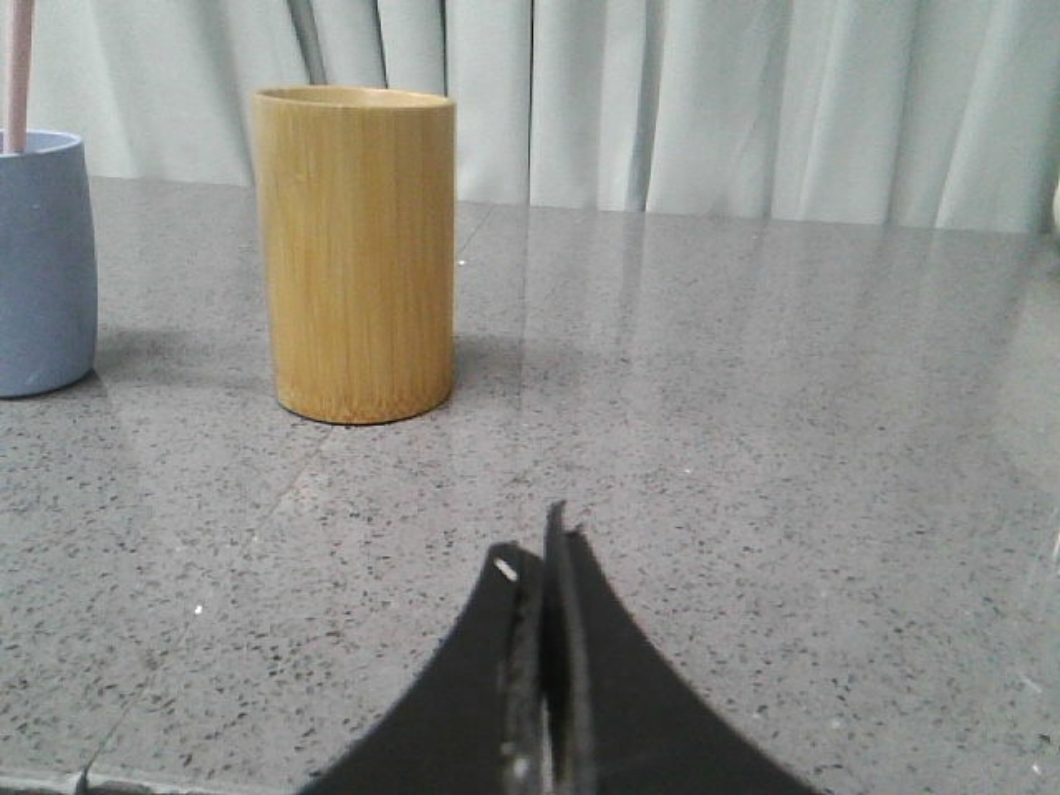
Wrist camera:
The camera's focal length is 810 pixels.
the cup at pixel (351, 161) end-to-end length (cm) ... 15
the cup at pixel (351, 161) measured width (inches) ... 3
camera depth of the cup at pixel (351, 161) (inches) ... 12
